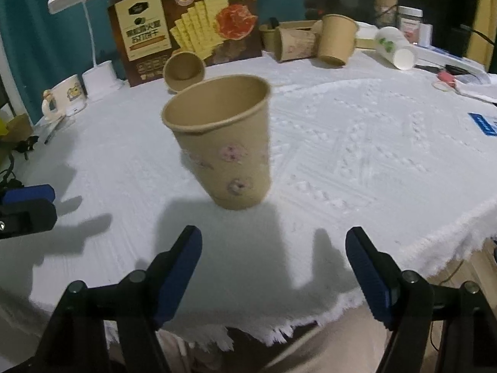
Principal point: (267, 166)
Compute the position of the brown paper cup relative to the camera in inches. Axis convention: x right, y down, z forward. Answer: (-1.0, -0.5, 5.2)
